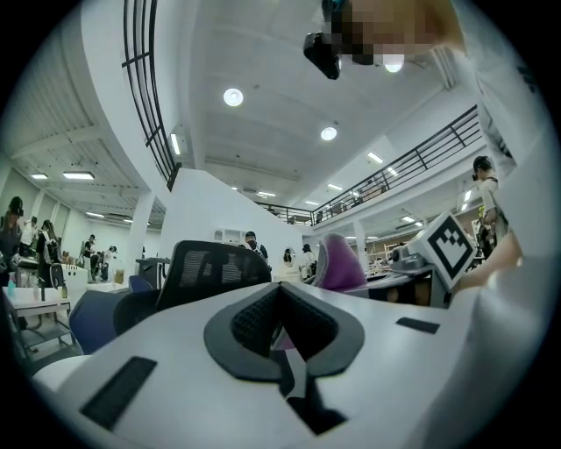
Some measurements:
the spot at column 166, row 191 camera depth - 2.37 m
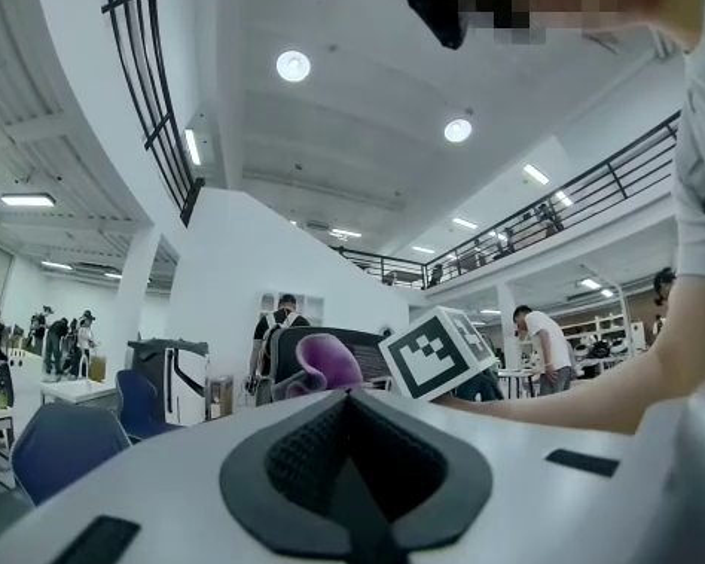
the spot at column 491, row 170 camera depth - 4.60 m
